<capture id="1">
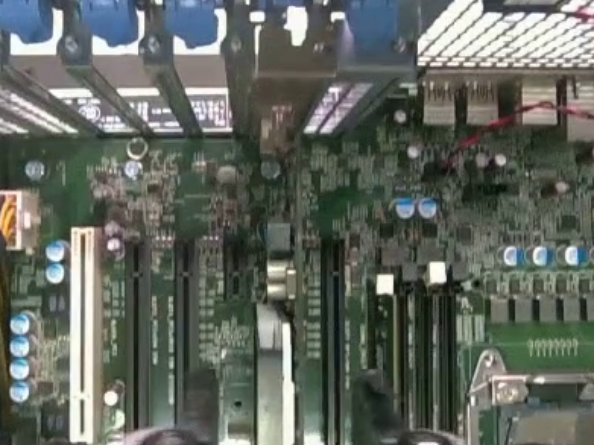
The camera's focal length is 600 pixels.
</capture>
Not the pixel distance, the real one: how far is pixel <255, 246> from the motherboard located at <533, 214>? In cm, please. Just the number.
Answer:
12.1
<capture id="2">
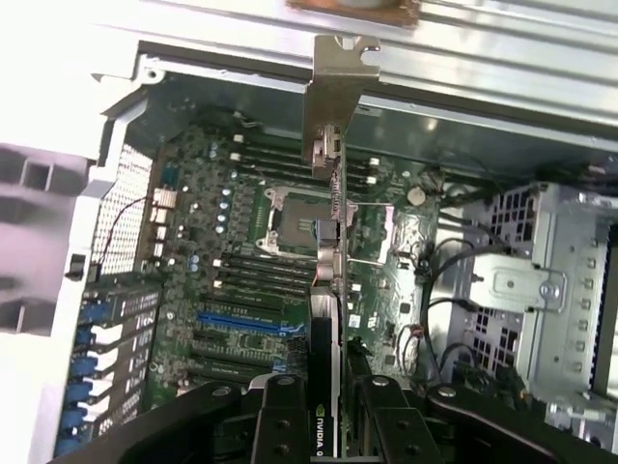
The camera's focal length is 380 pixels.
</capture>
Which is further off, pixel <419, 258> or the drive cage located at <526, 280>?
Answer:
pixel <419, 258>
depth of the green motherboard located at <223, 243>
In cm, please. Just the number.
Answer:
41.4
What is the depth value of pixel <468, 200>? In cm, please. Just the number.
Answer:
43.8
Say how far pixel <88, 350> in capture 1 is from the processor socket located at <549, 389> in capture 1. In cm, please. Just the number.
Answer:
19.3
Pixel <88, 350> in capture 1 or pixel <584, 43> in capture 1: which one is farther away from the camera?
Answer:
pixel <88, 350> in capture 1
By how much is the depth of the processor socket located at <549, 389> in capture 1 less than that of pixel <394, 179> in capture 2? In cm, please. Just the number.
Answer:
16.0
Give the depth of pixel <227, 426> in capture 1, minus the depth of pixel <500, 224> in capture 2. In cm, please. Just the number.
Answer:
-15.8
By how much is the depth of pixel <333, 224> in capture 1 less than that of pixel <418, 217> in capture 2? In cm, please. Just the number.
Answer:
16.3
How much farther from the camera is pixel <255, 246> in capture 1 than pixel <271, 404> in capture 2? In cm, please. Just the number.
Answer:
16.1
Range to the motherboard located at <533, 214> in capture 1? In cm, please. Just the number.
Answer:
26.5
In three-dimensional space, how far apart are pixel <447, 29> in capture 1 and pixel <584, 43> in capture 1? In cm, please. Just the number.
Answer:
5.1
